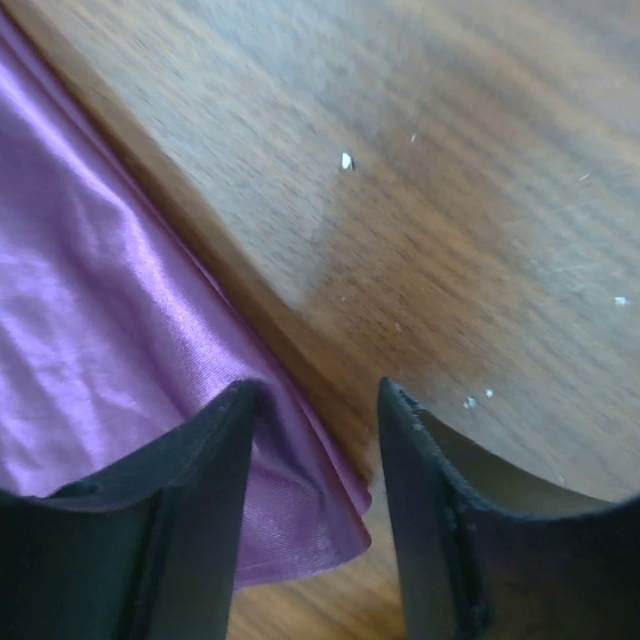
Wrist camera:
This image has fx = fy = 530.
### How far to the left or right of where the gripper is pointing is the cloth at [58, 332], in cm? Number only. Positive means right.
-9

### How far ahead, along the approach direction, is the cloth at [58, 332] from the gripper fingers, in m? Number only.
0.04

